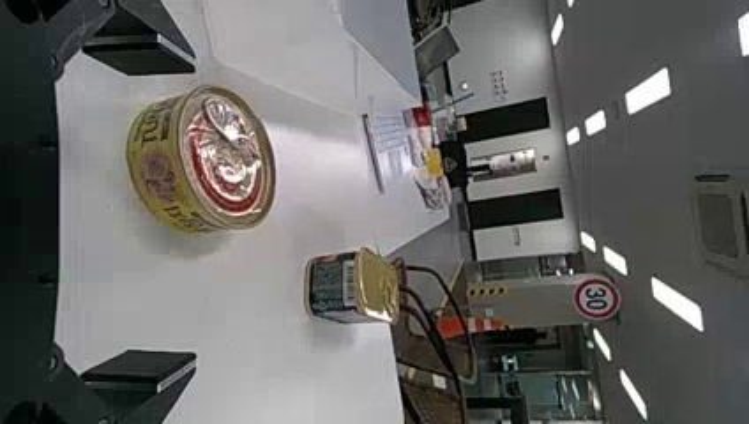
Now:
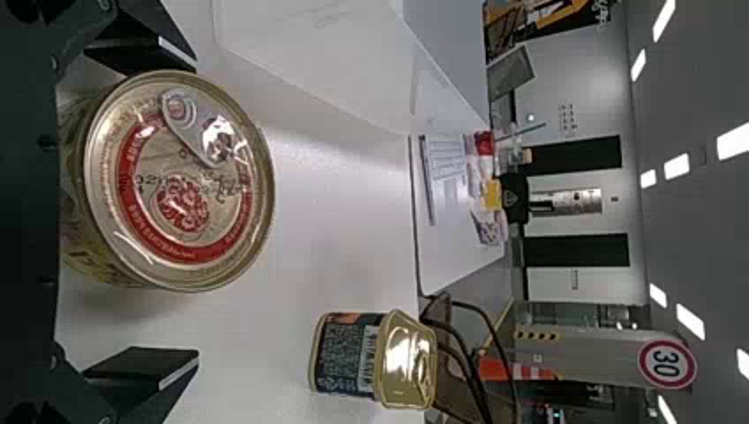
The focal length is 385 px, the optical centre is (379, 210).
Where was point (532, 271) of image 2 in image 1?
[478, 232]
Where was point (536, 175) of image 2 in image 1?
[472, 141]
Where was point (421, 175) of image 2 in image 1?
[368, 149]
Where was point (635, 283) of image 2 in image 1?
[568, 233]
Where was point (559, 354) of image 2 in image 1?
[508, 305]
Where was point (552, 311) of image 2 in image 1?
[498, 268]
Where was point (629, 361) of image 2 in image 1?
[567, 302]
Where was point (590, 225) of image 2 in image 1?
[526, 184]
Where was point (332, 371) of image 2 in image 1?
[323, 297]
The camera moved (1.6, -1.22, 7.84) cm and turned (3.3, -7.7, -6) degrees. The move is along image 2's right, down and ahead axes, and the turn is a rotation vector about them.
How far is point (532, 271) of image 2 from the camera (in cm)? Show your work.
Match in image 1: (478, 232)
Lens distortion: small
Without the rotation = (478, 232) rotated by (-3.3, 7.7, 6) degrees = (532, 269)
Disparity in y = 269 - 271 = -2 px, too small to triangulate
Depth by eye ≈ 703.8 cm
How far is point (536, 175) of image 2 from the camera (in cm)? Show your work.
Match in image 1: (472, 141)
Lens distortion: small
Without the rotation = (472, 141) rotated by (-3.3, 7.7, 6) degrees = (534, 174)
Disparity in x = 534 - 536 = -2 px, too small to triangulate
Depth by eye ≈ 713.4 cm
